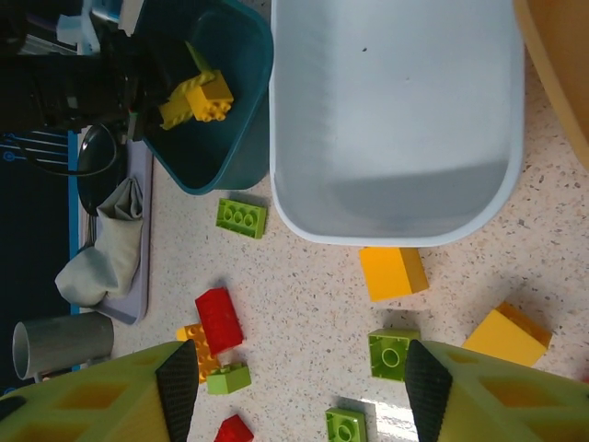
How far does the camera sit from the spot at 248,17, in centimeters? 28.5 centimeters
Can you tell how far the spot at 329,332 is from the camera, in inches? 12.3 inches
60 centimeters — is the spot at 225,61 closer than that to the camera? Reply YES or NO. YES
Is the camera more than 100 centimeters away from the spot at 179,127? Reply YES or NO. NO
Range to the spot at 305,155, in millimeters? 289 millimeters
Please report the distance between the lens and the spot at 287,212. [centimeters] 26.3 centimeters
